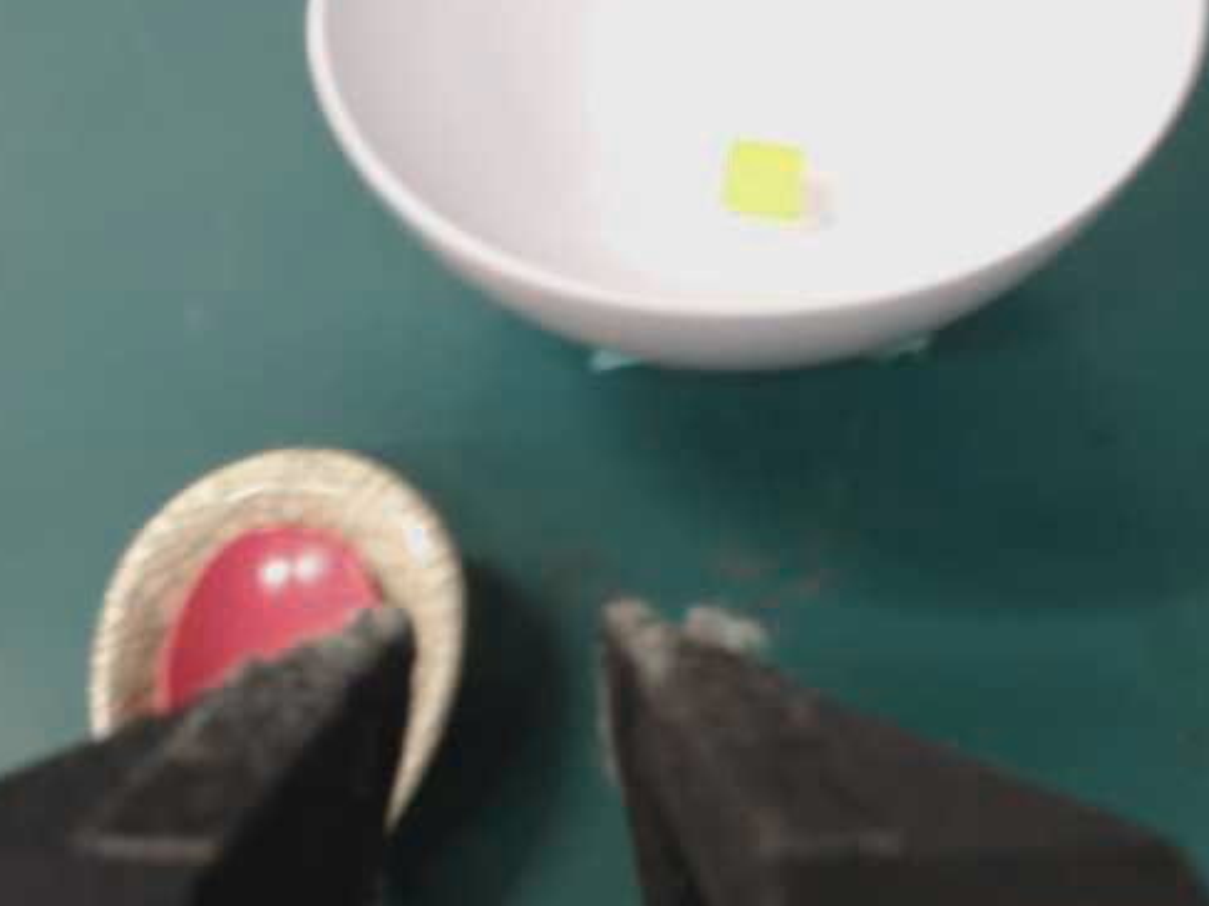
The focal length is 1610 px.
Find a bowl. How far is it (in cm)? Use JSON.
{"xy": [693, 170], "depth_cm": 33.4}
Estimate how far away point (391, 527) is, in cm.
27.1
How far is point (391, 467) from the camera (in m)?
0.318
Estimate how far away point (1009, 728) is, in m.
0.280
